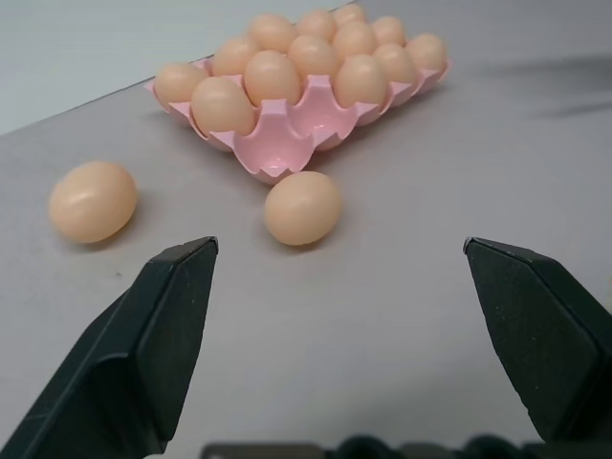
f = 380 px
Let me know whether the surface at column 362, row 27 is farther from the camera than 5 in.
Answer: yep
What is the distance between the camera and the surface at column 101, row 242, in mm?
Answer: Somewhere near 205 mm.
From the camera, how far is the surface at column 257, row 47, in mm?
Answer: Maybe 284 mm.
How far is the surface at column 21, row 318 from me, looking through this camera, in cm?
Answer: About 17.3 cm.
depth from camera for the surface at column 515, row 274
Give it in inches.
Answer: Close to 3.2 in.
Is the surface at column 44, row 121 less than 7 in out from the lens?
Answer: nope
